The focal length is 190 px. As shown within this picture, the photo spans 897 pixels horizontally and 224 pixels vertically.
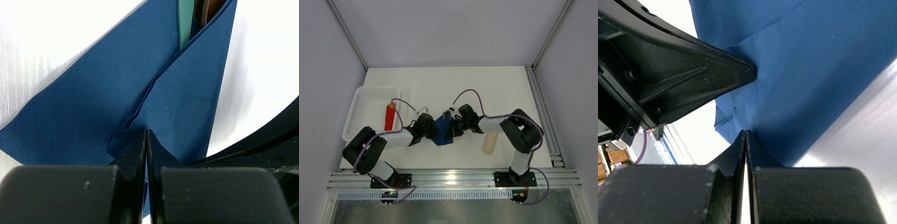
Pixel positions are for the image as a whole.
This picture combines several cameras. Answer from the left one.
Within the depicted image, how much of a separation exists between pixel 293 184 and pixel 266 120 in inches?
5.94

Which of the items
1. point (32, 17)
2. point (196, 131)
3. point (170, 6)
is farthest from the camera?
point (196, 131)

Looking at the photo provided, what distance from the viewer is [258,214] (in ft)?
0.098

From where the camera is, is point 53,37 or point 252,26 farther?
point 252,26

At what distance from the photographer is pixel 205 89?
0.164 m

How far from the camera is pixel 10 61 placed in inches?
3.78

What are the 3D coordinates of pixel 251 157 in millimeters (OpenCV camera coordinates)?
(72, 32, 135)

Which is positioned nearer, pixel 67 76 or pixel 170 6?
pixel 67 76

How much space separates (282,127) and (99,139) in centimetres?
12.6

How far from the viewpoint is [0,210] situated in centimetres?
3.0

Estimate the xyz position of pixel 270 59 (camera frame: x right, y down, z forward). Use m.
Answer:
(0.143, -0.062, 0.225)

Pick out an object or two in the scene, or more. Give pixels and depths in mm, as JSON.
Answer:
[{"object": "paper napkin", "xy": [90, 100], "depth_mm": 121}]

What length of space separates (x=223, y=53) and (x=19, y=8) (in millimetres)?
139

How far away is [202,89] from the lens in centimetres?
16.2

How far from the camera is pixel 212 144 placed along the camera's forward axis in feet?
0.683

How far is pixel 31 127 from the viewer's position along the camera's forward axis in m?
0.106

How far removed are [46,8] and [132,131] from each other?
0.091 metres

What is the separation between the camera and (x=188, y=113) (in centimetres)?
16.5
